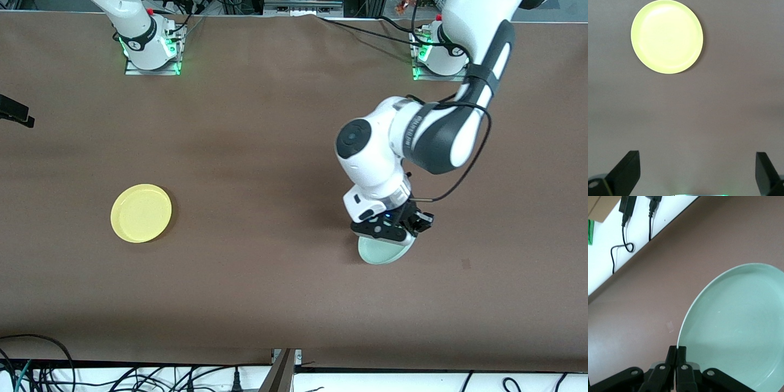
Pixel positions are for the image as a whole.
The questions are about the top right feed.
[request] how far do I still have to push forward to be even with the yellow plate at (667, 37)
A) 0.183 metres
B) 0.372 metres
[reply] B
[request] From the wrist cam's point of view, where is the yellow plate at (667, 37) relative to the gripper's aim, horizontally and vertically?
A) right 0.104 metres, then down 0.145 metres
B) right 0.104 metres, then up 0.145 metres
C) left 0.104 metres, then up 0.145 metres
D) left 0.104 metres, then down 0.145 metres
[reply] C
